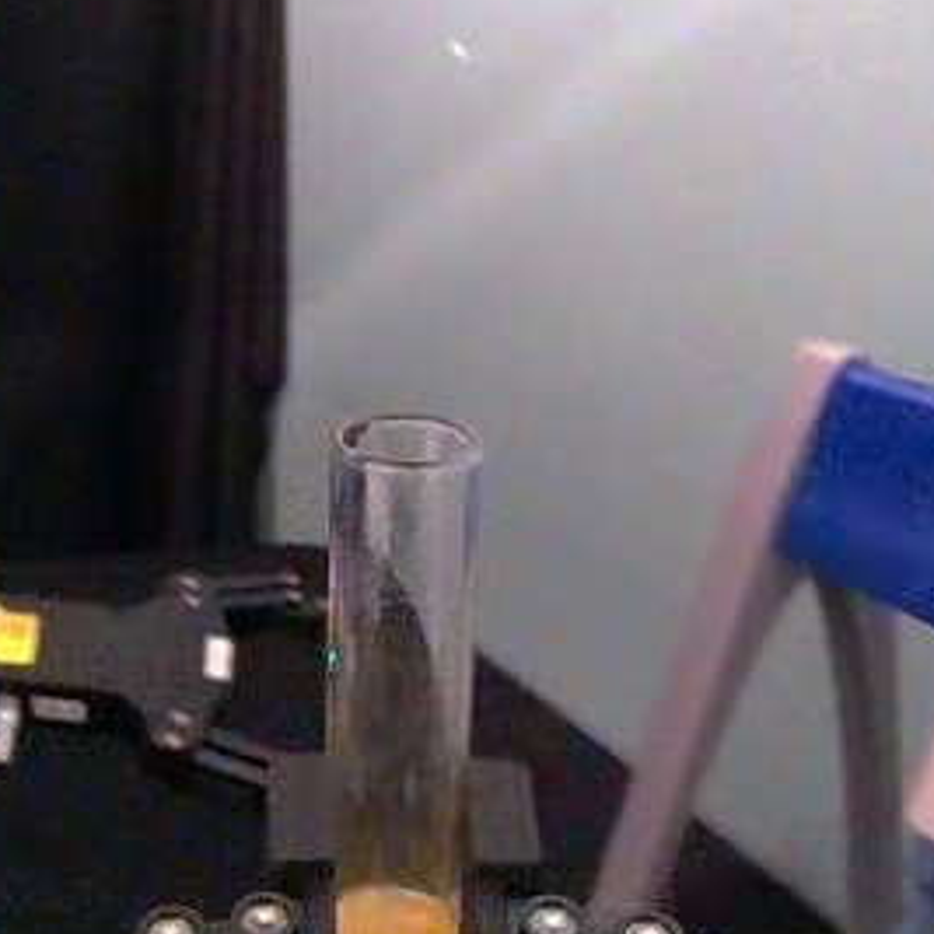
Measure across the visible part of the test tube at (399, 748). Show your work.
Actual size ≈ 1.5 cm
Edges: (326, 745), (466, 751)
Size in the image = sqrt((466 - 326)^2 + (751 - 745)^2) = 140 px
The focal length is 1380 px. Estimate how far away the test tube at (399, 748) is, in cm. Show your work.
Depth = focal length * actual size / size in the image = 1380 * 1.5 / 140 = 14.8 cm
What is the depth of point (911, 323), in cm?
56.6
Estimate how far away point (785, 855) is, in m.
0.638
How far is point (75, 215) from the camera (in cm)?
111.3
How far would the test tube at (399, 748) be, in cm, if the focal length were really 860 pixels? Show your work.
Depth = focal length * actual size / size in the image = 860 * 1.5 / 140 = 9.2 cm
